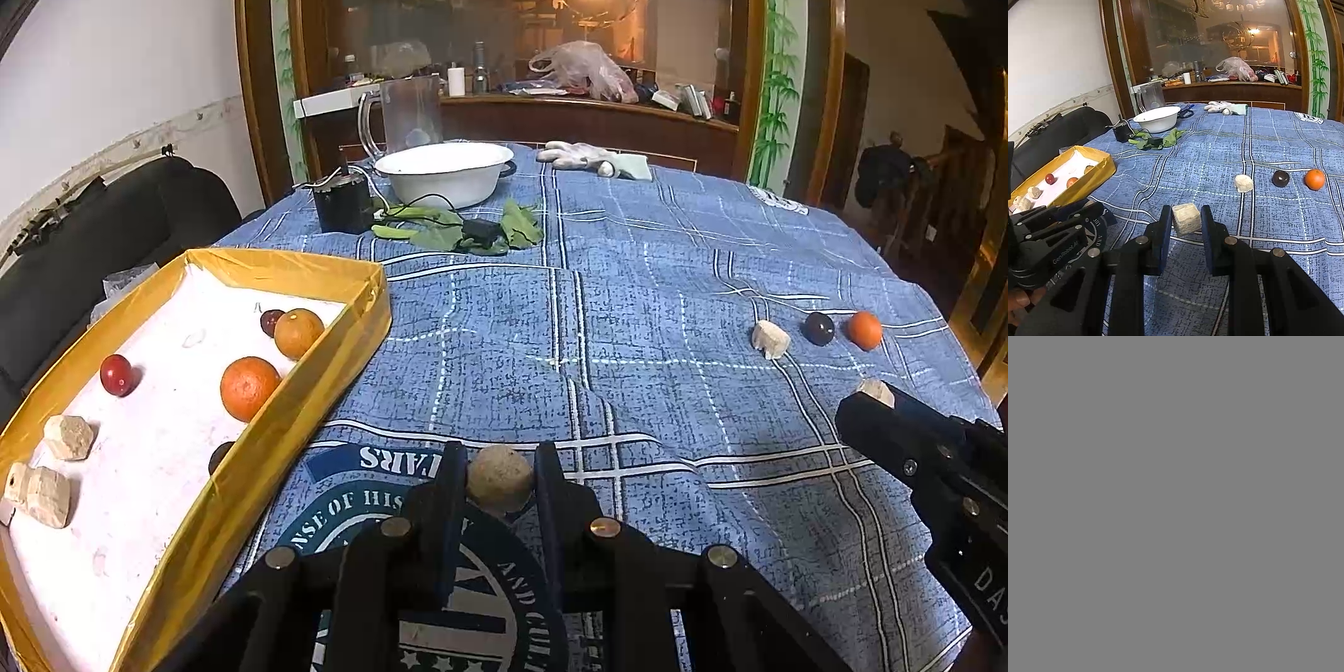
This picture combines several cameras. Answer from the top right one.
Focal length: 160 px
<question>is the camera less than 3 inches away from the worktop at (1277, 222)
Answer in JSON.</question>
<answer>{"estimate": false}</answer>
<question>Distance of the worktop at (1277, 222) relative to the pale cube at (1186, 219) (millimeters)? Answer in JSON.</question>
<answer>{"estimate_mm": 132}</answer>
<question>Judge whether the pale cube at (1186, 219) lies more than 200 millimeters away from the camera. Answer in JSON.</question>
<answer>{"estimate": false}</answer>
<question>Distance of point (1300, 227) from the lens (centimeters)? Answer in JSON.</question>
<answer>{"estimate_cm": 14.1}</answer>
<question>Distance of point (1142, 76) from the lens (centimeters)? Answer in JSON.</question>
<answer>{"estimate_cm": 117.5}</answer>
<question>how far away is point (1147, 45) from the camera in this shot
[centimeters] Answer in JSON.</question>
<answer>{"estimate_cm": 110.2}</answer>
